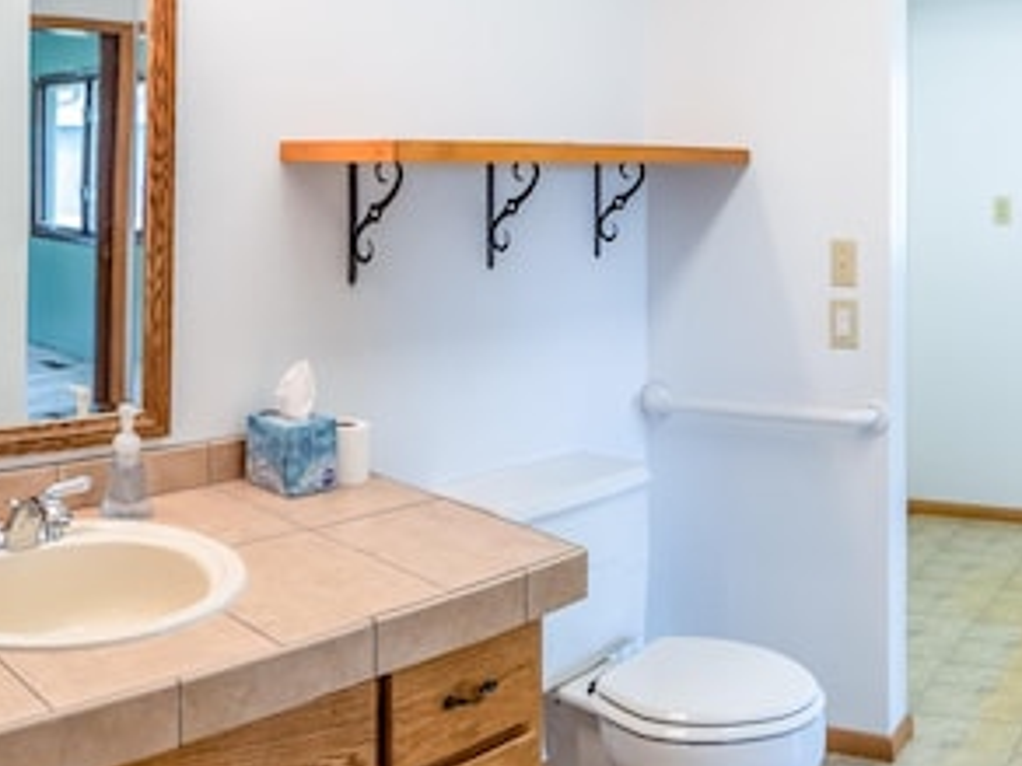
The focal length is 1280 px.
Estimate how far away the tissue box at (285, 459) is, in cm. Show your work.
Opposite edges: (244, 453), (337, 453)
Actual span ≈ 15.3 cm
Span in the image = 337 - 244 = 93 px
Depth = focal length × actual span / span in the image = 1280 × 15.3 / 93 = 210.6 cm
